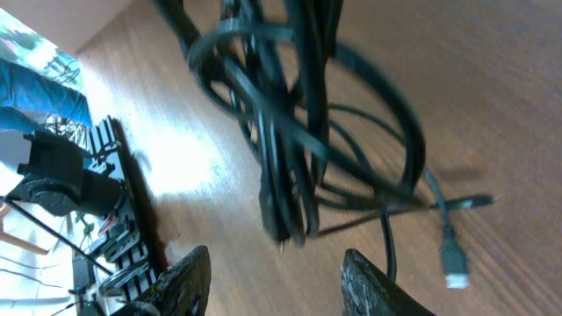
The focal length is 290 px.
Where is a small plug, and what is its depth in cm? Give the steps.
Pixel: (453, 255)
Edge pixels: (447, 227), (459, 288)
Span in the image = √((459 − 447)² + (288 − 227)²) = 62 px
True span ≈ 5.8 cm
Distance = focal length × true span ÷ span in the image = 290 × 5.8 ÷ 62 = 27.1 cm
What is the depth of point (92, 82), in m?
0.68
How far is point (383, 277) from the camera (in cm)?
7.1
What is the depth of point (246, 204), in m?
0.39
